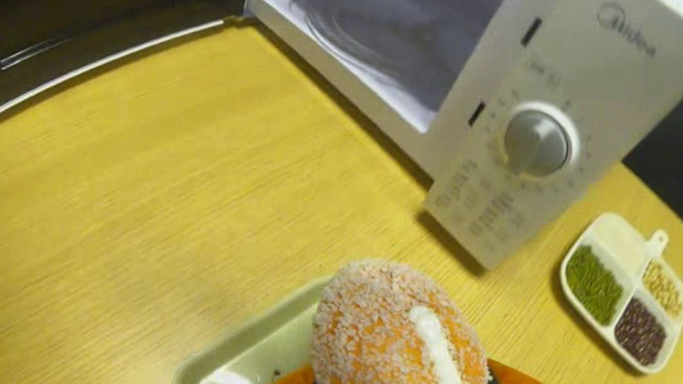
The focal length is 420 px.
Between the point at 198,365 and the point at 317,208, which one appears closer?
the point at 198,365

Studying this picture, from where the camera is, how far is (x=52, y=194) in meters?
0.248

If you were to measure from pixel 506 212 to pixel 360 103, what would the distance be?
0.170 m

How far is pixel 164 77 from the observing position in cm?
34.5

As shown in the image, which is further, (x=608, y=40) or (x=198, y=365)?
(x=198, y=365)

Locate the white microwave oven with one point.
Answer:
(578,77)

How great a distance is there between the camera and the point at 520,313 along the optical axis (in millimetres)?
278

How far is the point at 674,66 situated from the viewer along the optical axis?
5.06 inches

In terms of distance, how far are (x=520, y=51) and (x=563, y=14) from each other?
1.97 inches

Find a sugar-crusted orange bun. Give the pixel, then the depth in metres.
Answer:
(393, 376), 0.104 metres

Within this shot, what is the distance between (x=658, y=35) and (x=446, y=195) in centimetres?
18.0

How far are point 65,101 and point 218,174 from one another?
0.597ft

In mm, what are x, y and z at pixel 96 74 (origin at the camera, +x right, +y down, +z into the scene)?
(-240, -126, 326)

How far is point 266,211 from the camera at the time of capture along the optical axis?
0.285m

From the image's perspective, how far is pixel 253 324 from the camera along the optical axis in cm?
23.1

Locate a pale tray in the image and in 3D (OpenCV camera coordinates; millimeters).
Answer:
(247, 364), at (-59, 114, 217)

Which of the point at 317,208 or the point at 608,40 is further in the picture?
the point at 317,208

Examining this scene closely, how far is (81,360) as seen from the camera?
0.618 feet

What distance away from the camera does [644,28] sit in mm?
132

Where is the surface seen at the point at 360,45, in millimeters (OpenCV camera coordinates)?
(14, -156, 360)
